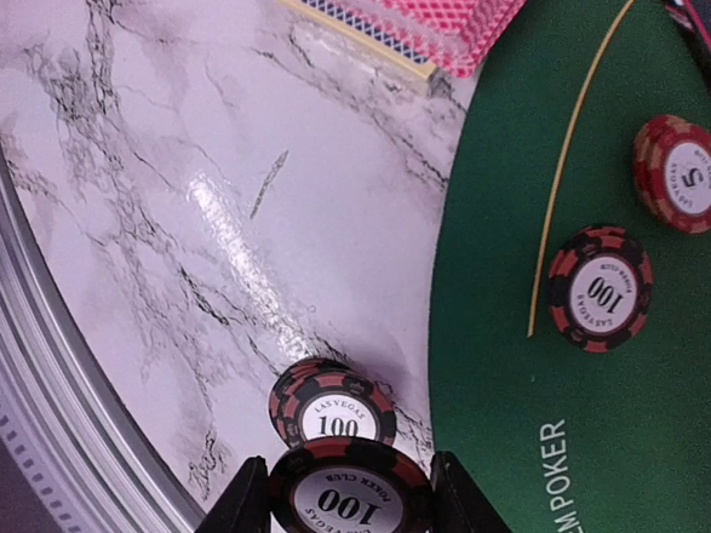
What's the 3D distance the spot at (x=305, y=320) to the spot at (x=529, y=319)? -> 83 mm
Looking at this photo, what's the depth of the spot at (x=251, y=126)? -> 150 mm
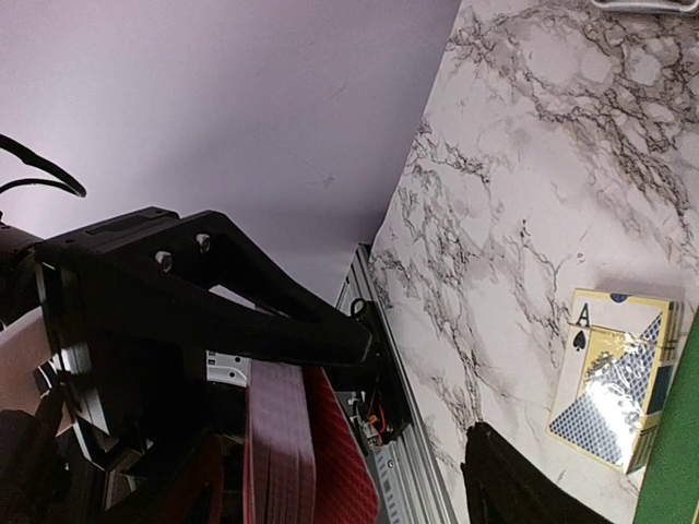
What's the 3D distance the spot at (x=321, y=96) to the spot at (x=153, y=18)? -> 246 mm
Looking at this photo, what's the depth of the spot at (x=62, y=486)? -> 73 mm
